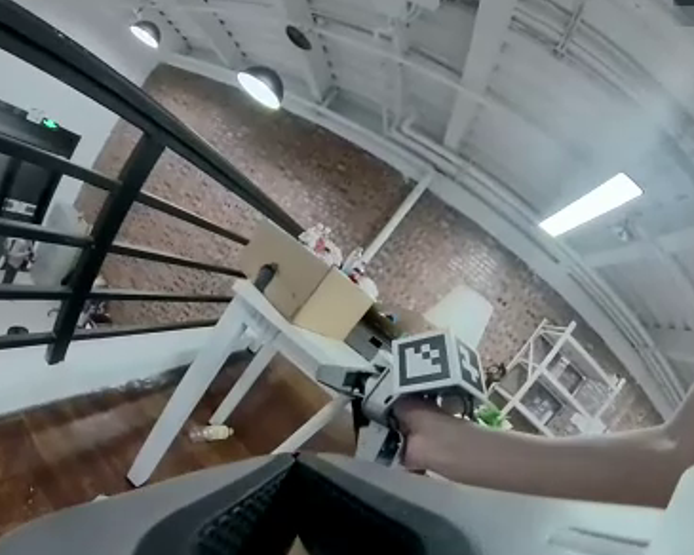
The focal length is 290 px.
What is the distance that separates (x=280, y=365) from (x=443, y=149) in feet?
8.994

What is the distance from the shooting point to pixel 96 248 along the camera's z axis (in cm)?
61.8

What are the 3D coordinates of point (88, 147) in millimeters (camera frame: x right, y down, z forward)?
(-4873, -2828, 4110)

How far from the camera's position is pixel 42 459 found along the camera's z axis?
42.0 centimetres

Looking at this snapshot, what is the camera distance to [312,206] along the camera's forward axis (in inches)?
147.84

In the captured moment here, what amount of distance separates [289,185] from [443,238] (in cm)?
208.5

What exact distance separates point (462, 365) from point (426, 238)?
134.42 inches

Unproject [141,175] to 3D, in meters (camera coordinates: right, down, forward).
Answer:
(-0.537, -0.297, 0.645)

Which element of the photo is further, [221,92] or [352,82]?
[221,92]

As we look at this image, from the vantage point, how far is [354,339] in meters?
0.733

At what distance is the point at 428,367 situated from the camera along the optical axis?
0.276 m

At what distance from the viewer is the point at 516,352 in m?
3.281

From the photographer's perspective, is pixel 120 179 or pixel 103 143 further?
pixel 103 143

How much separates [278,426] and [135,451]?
879mm

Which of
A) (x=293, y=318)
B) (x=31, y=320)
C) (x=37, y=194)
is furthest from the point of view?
(x=37, y=194)

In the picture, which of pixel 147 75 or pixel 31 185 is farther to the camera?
pixel 147 75

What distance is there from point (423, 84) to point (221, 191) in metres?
2.922

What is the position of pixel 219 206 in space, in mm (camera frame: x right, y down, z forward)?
(-1800, -1083, 3889)

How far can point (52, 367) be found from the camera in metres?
0.607

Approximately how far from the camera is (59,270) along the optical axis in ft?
12.668

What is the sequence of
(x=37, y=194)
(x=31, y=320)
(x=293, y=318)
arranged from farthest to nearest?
(x=37, y=194)
(x=31, y=320)
(x=293, y=318)

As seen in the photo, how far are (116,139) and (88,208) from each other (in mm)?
1480

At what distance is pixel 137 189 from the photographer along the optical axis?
65.1cm
